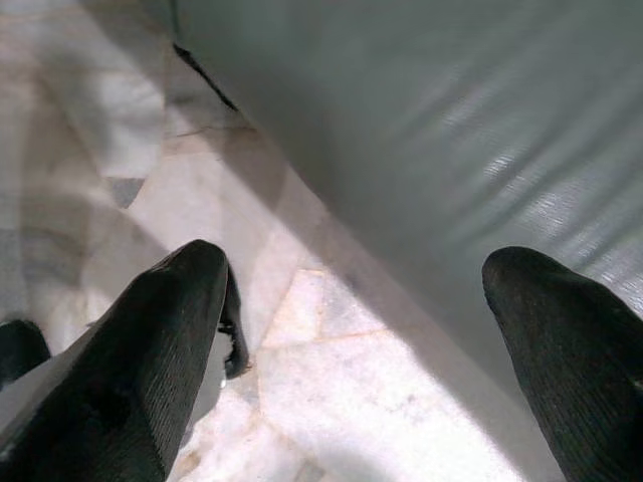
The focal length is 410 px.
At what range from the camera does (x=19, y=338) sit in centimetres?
60.0

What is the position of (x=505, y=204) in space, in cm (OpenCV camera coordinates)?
(9.2, -1.4, 20.0)

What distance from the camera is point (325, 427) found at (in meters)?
0.629

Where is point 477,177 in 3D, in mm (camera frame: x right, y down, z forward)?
(78, -28, 202)

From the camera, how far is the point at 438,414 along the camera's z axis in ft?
2.073

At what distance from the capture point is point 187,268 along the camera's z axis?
3.21 inches

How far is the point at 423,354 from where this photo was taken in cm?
63.7

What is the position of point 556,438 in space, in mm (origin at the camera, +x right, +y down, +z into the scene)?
(44, 38, 75)

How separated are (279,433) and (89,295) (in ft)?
1.185

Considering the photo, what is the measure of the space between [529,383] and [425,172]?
0.141 meters

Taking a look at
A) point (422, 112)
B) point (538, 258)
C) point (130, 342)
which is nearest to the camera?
point (130, 342)

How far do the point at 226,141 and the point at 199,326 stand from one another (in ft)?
1.967

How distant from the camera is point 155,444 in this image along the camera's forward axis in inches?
2.57

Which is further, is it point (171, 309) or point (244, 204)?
point (244, 204)

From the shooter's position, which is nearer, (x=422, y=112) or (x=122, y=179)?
(x=422, y=112)

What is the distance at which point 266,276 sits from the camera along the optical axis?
0.635 metres

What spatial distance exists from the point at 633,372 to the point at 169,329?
0.233 ft

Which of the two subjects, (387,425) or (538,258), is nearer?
(538,258)

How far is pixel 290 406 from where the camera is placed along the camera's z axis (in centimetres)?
62.8

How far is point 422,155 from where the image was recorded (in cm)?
20.9

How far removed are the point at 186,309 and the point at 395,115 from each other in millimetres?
168

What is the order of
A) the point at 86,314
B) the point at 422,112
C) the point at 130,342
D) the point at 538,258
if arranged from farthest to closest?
the point at 86,314
the point at 422,112
the point at 538,258
the point at 130,342

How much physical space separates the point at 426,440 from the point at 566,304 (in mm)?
651
